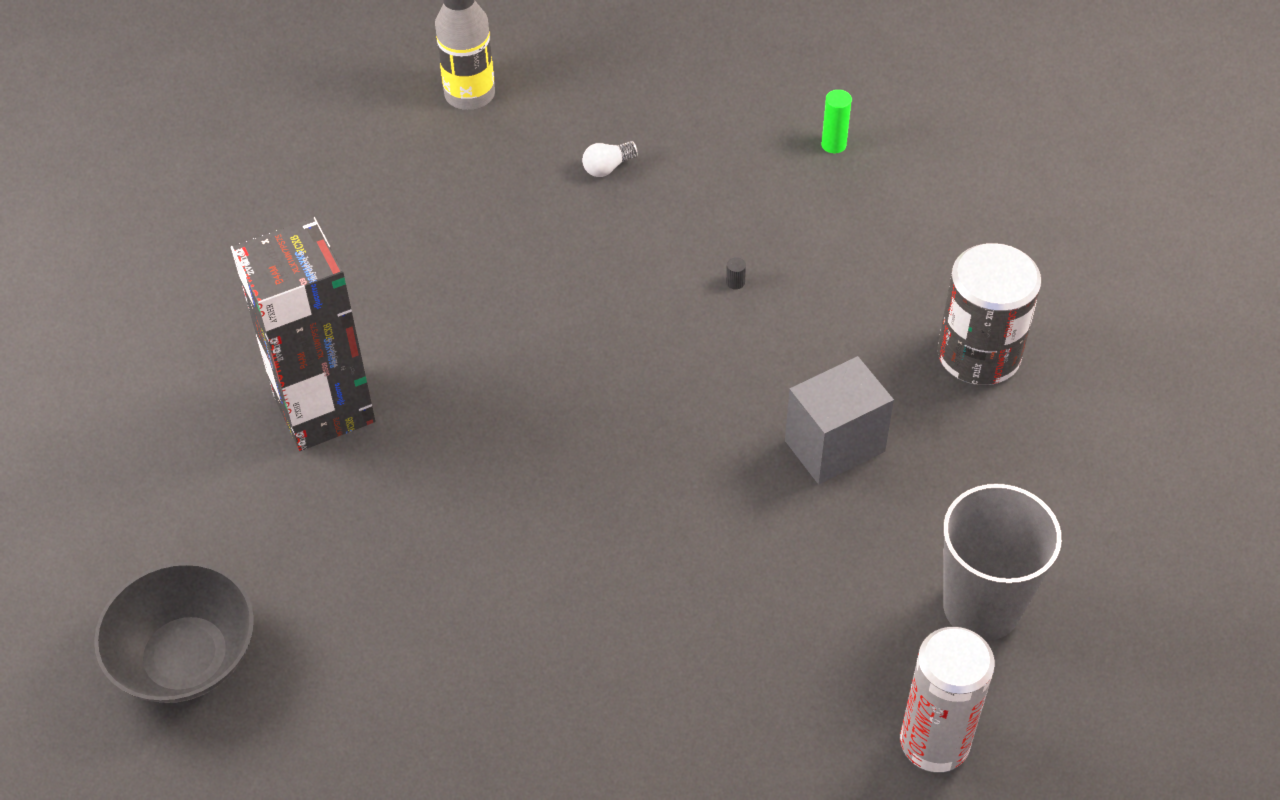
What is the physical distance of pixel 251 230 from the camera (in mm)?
1704

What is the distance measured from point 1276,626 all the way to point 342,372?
0.779 metres

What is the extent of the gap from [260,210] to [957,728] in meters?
0.831

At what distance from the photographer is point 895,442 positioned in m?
1.549

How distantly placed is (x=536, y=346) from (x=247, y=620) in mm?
367

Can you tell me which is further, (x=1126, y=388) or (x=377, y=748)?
(x=1126, y=388)

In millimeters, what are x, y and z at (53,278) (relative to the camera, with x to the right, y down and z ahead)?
(-540, -112, 1671)

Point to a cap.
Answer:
(735,273)

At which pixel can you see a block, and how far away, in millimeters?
(838, 419), 1473 millimeters

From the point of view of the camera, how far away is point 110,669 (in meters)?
1.389

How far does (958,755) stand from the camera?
134.4 centimetres

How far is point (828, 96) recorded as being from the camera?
1.715 m

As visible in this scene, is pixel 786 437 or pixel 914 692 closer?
pixel 914 692

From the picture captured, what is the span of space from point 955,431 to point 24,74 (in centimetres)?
100.2

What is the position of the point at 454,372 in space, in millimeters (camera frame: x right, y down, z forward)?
(-164, -24, 1600)

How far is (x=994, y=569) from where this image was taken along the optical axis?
1456 mm

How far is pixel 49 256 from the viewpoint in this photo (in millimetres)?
1687

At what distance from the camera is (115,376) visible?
63.03 inches

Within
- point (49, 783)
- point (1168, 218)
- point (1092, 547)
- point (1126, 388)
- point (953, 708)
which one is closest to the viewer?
point (953, 708)
